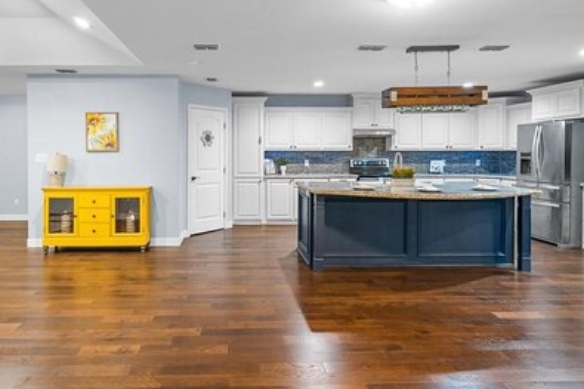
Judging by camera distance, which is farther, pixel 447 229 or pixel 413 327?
pixel 447 229

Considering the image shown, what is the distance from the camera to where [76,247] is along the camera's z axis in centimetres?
552

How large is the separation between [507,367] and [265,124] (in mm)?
5681

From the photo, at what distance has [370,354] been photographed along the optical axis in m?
2.86

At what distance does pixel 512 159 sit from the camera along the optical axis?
824 centimetres

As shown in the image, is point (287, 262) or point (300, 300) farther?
point (287, 262)

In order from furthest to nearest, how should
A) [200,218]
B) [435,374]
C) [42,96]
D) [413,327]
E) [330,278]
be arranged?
[200,218] > [42,96] > [330,278] > [413,327] > [435,374]

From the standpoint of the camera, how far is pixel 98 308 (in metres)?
3.45

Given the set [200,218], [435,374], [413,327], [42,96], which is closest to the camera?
[435,374]

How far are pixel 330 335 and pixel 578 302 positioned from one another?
7.81 ft

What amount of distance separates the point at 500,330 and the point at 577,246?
3774mm

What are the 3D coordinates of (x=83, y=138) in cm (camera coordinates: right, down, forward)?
(-288, -78, 547)

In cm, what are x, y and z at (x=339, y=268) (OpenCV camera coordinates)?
(49, 80, 489)

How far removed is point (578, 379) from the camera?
8.89 ft

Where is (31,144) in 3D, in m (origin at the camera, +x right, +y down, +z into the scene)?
(-3.59, -0.69, 5.39)

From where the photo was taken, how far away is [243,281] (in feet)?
14.1

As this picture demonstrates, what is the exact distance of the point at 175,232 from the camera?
582cm

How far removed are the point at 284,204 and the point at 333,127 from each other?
1.69 m

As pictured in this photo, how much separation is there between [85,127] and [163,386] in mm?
4235

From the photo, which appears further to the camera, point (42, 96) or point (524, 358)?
point (42, 96)

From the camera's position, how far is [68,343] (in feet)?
9.18

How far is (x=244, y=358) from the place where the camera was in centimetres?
273

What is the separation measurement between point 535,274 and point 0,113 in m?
8.76
